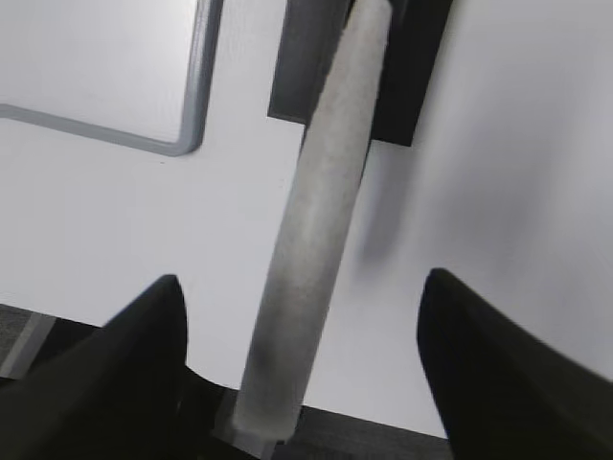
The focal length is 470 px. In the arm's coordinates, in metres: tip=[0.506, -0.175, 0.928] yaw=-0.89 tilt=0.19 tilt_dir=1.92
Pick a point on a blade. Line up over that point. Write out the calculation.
Blade: pixel (316, 221)
Going straight down, the gripper lands at: (303, 310)
Error right in the picture ≈ 0.003 m
Error up in the picture ≈ 0.022 m
Picture right, in the arm's axes = (cos(yaw), sin(yaw)) = (cos(-0.89), sin(-0.89)) = (0.629, -0.777)
Picture up, in the arm's axes = (-sin(yaw), cos(yaw)) = (0.777, 0.629)
Move = error right × picture right + error up × picture up = 0.003 × (0.629, -0.777) + 0.022 × (0.777, 0.629) = (0.019, 0.012) m
Target = tip + move = (0.506, -0.175) + (0.019, 0.012) = (0.525, -0.163) m
Distance to move = √(0.019² + 0.012²) = 0.022 m
Already lined up (within 0.02 m)? 0.022 ≥ 0.02, so no
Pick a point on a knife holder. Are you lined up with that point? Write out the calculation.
Knife holder: pixel (413, 77)
Going straight down, the gripper lands at: (303, 310)
Error right in the picture ≈ 0.032 m
Error up in the picture ≈ 0.046 m
Picture right, in the arm's axes = (cos(yaw), sin(yaw)) = (cos(-0.89), sin(-0.89)) = (0.629, -0.777)
Picture up, in the arm's axes = (-sin(yaw), cos(yaw)) = (0.777, 0.629)
Move = error right × picture right + error up × picture up = 0.032 × (0.629, -0.777) + 0.046 × (0.777, 0.629) = (0.056, 0.004) m
Target = tip + move = (0.506, -0.175) + (0.056, 0.004) = (0.562, -0.171) m
Distance to move = √(0.056² + 0.004²) = 0.056 m
Lined up (within 0.02 m)? 0.056 ≥ 0.02, so no
